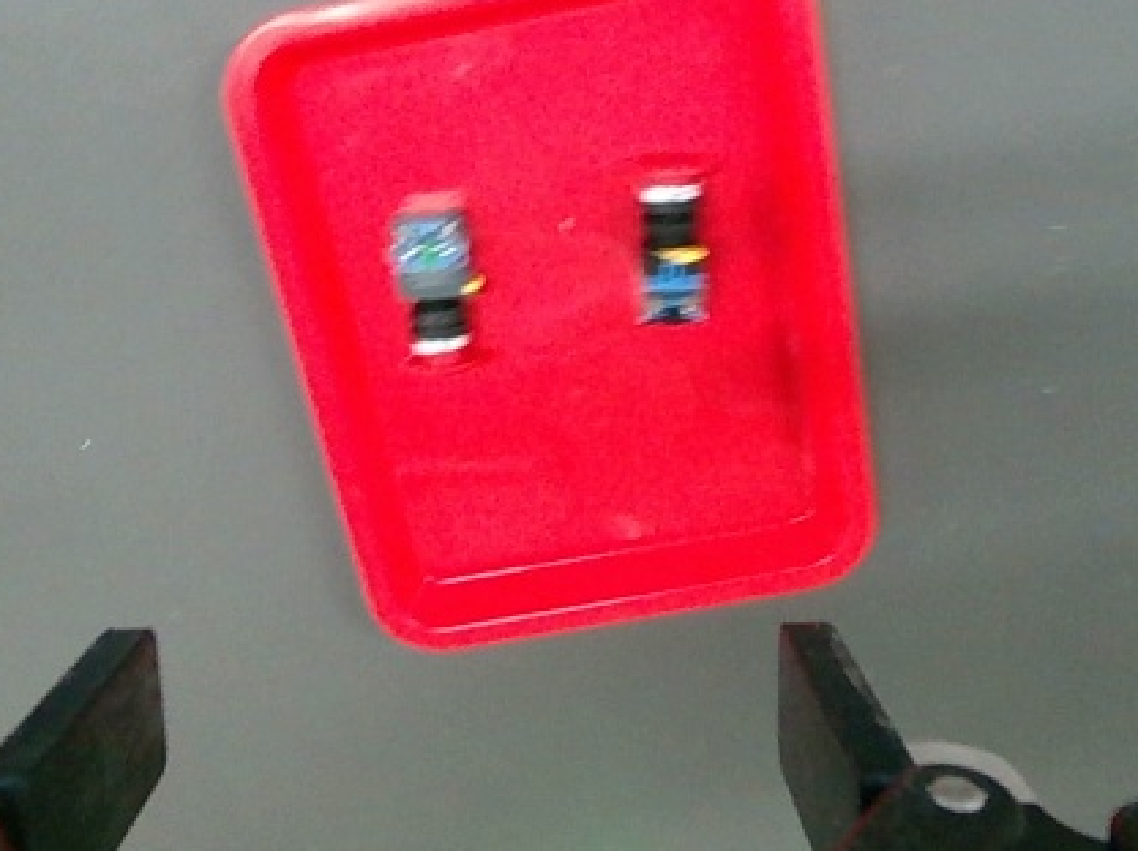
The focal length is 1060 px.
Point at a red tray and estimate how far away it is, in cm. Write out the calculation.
Pixel: (558, 91)
Endpoints: (294, 350), (846, 240)
Span in pixels = √((846 − 294)² + (350 − 240)²) = 563 px
Actual span ≈ 26.9 cm
Depth = focal length × actual span ÷ span in pixels = 1060 × 26.9 ÷ 563 = 50.6 cm
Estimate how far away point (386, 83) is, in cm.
50.0
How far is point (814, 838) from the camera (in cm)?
13.3
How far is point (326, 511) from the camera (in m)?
0.569
